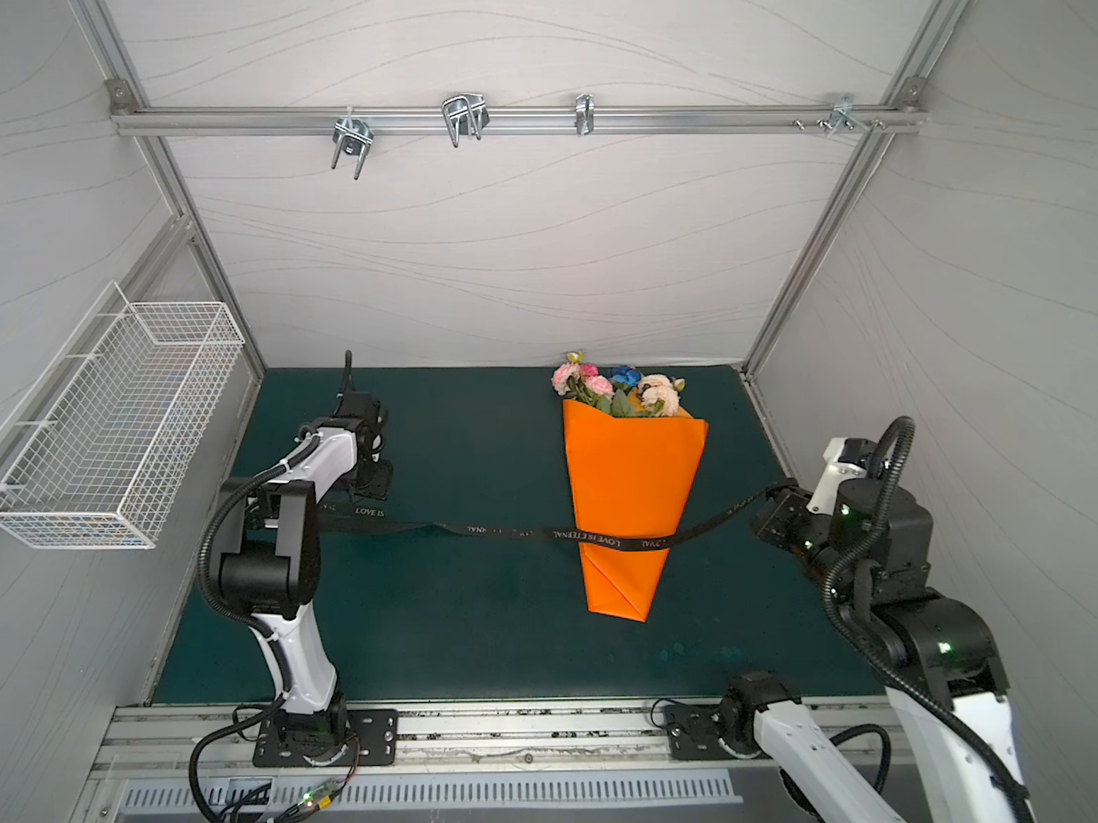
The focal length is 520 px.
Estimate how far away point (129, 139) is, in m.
0.829
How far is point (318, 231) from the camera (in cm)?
100.1
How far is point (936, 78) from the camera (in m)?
0.775
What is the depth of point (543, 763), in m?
0.736
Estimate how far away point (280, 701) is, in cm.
62.5
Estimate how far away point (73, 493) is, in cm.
65.3
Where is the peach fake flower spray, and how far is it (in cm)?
(658, 395), 112.2 cm
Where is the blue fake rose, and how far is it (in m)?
(631, 376), 1.170 m
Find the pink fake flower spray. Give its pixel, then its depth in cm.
(564, 378), 116.9 cm
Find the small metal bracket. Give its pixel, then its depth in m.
(584, 117), 0.799 m
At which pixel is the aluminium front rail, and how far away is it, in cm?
(136, 739), 76.4 cm
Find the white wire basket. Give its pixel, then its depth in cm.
(101, 451), 69.6 cm
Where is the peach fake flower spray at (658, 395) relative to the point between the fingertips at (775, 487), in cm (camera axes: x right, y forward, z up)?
-0.1, 45.7, 13.6
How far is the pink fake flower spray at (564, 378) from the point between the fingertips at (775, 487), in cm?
56.9
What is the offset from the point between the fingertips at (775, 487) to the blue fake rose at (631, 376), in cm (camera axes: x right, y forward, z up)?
-4.6, 50.5, 18.1
